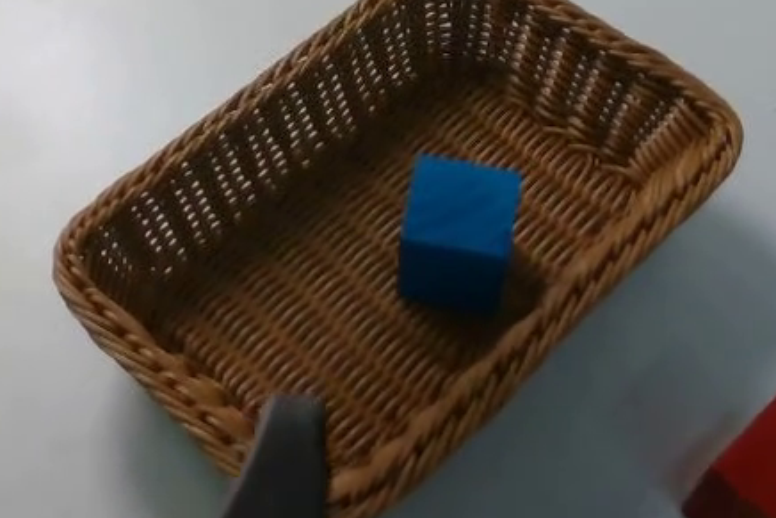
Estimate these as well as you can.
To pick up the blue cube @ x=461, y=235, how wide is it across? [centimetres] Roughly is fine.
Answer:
roughly 5 cm
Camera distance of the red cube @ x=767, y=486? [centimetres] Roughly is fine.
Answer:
roughly 43 cm
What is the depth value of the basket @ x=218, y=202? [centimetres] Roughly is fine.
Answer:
roughly 55 cm
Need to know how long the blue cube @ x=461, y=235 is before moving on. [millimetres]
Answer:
roughly 74 mm
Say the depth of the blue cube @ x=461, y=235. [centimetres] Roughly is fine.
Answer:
roughly 49 cm
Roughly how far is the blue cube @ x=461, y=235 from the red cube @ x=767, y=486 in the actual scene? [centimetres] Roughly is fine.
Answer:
roughly 16 cm
